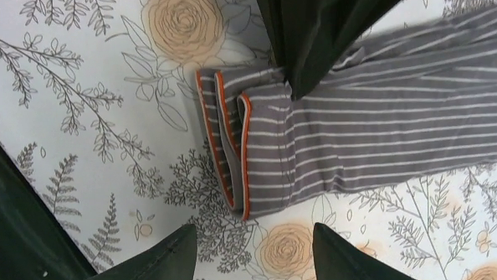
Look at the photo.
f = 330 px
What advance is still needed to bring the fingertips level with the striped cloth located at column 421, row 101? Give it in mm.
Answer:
Around 84 millimetres to go.
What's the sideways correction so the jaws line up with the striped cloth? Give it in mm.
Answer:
99 millimetres right or so.
